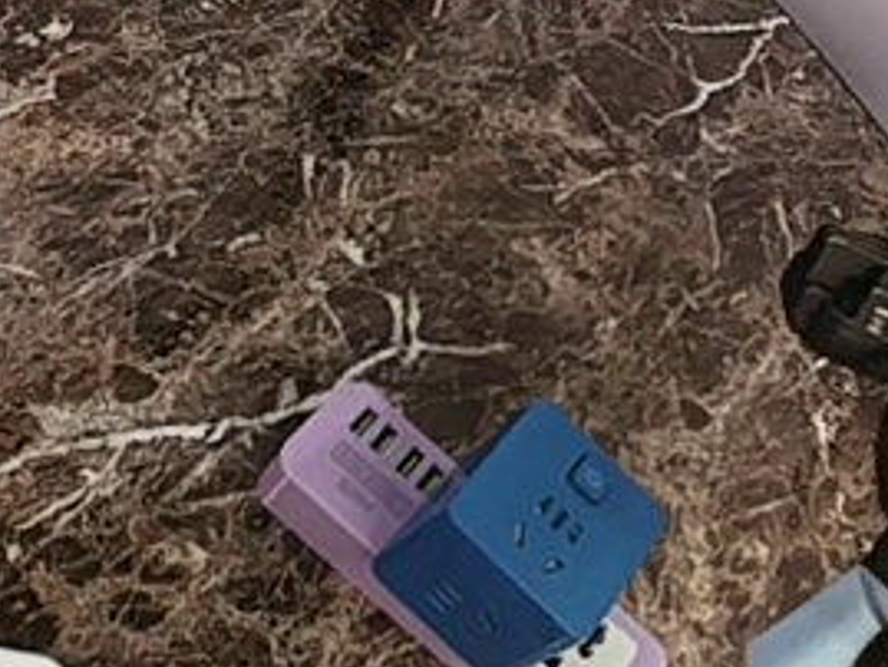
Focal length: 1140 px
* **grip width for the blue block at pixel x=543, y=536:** 8 centimeters
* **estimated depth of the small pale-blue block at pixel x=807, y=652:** 30 centimeters
